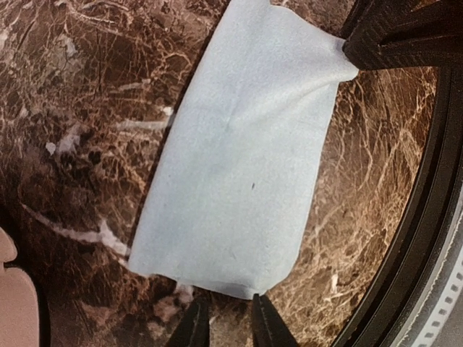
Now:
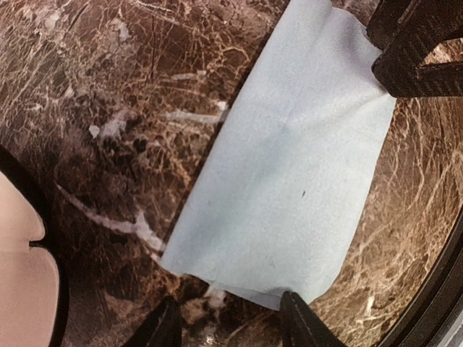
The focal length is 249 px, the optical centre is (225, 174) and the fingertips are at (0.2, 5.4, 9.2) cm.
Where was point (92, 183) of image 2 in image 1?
[55, 199]
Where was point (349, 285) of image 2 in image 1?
[311, 267]
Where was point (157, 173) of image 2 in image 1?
[113, 181]
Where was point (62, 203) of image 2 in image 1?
[29, 221]
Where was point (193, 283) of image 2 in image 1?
[161, 282]
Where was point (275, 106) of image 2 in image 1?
[218, 107]
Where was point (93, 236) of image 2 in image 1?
[62, 249]
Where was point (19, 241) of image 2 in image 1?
out of view
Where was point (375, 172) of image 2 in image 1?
[321, 158]
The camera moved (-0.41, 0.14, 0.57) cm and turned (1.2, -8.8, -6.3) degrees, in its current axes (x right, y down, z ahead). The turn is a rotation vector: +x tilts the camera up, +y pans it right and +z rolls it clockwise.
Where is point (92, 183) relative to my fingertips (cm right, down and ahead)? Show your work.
Same point in image 1: (55, 199)
Lens distortion: too large to triangulate
Depth by eye ≈ 9.5 cm
Right of the camera ≈ -5.6 cm
Down from the camera ≈ 0.4 cm
From the fingertips = (right, down, depth) - fingertips = (-5.6, 0.4, 9.5) - (0.2, 5.4, 9.2) = (-5.8, -5.0, 0.3) cm
Would closing now pinch that exact spot? no
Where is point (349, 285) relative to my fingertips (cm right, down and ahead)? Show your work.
Same point in image 1: (311, 267)
Lens distortion: too large to triangulate
Depth by eye ≈ 9.4 cm
Right of the camera ≈ 5.6 cm
Down from the camera ≈ 5.0 cm
From the fingertips = (right, down, depth) - fingertips = (5.6, 5.0, 9.4) - (0.2, 5.4, 9.2) = (5.4, -0.4, 0.2) cm
Would closing now pinch that exact spot? no
